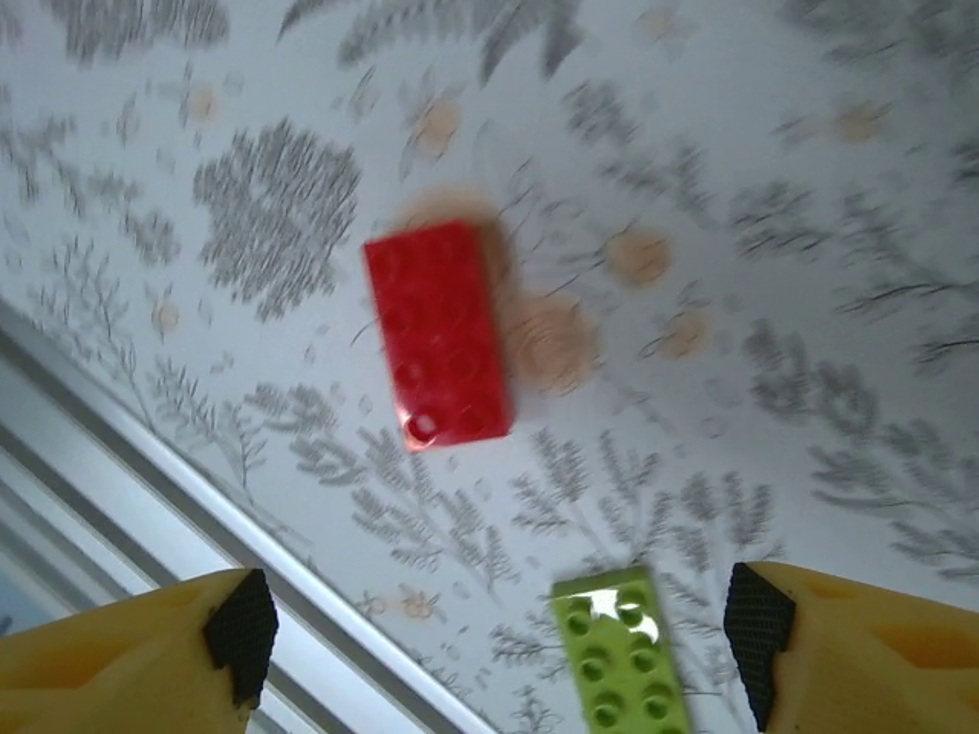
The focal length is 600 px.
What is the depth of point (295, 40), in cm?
18.6
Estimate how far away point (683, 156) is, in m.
0.174
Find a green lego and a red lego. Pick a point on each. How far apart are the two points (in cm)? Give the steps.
Green lego: pixel (620, 656), depth ≈ 18.7 cm
Red lego: pixel (433, 298), depth ≈ 17.1 cm
Gap in the image plane ≈ 12.4 cm
Depth gap = 18.7 - 17.1 = 1.6 cm
Total distance = √(gap in the image plane² + depth gap²) = √(12.4² + 1.6²) = 12.5 cm
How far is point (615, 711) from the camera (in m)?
0.185
